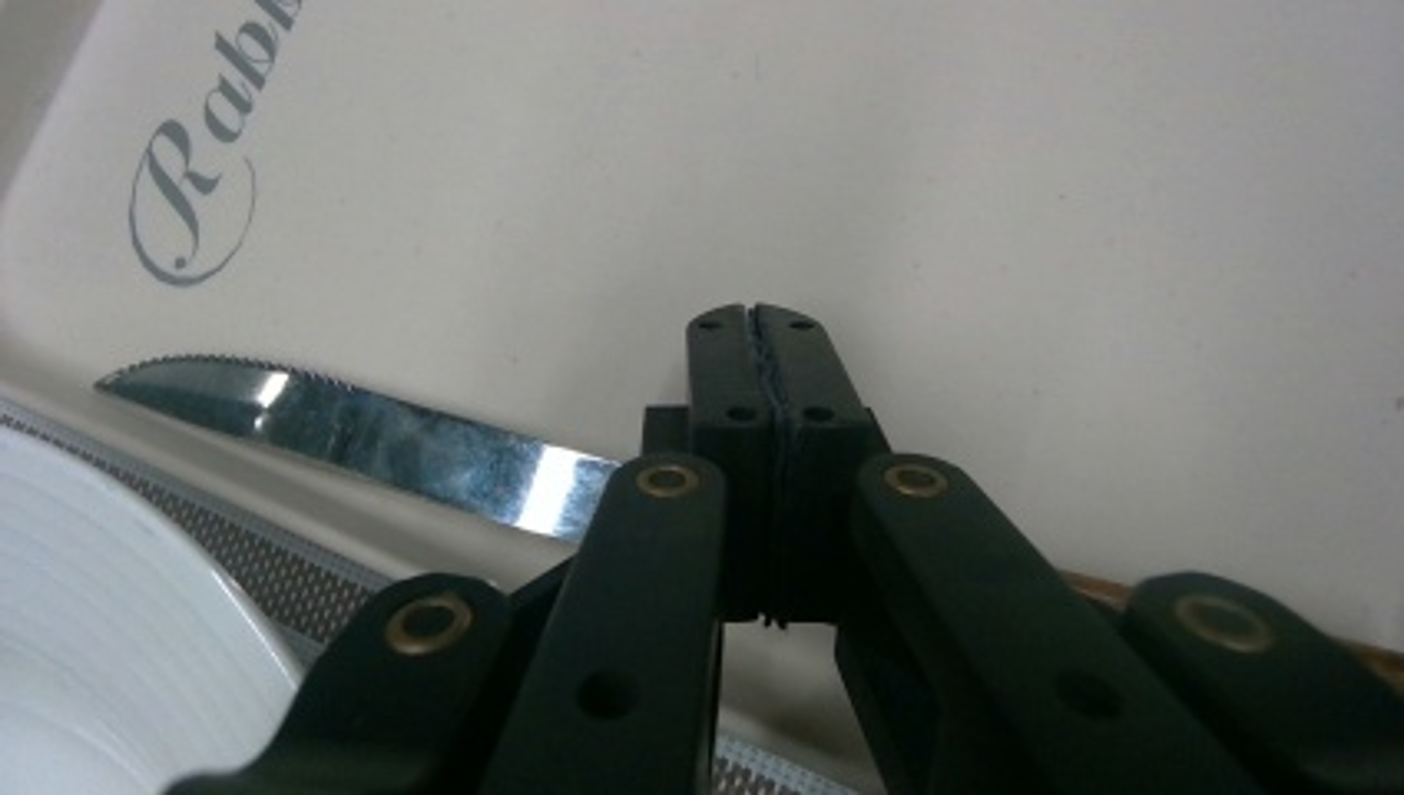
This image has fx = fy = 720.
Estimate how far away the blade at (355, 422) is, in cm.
11.8
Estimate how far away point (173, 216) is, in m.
0.140
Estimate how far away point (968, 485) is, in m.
0.076
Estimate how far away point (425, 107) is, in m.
0.133
